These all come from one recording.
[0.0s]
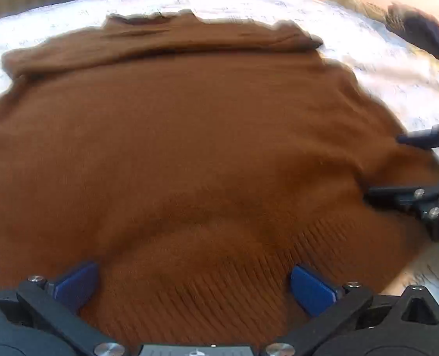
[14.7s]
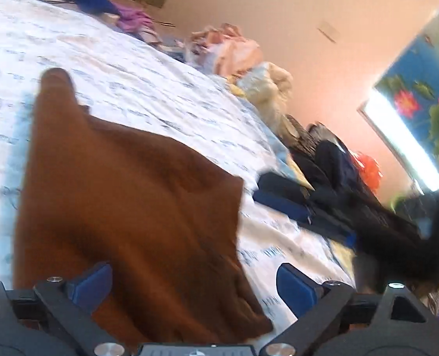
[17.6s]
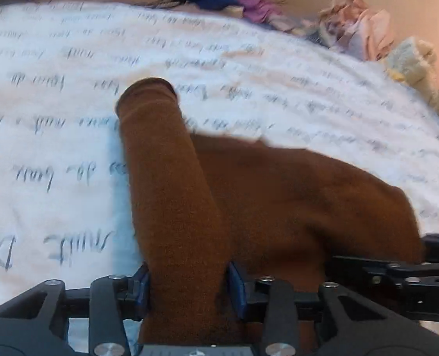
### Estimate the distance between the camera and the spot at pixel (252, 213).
17.6 centimeters

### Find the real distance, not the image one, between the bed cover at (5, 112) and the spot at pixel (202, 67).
25.9 centimeters

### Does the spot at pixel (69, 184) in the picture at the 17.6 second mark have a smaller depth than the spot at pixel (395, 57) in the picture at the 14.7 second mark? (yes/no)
Yes

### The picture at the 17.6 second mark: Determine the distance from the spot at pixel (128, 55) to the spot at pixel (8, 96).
17.0 centimeters

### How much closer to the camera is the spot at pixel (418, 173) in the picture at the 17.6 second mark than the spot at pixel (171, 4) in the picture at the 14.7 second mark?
171.4 centimeters

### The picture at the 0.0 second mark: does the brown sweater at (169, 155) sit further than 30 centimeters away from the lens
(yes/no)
No

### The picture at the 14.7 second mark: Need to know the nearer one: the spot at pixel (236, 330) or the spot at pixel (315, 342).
The spot at pixel (315, 342)

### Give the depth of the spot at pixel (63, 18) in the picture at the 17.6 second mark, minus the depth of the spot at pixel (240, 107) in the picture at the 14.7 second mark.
-38.0 centimeters

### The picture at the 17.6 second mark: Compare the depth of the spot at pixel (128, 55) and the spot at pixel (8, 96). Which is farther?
The spot at pixel (128, 55)

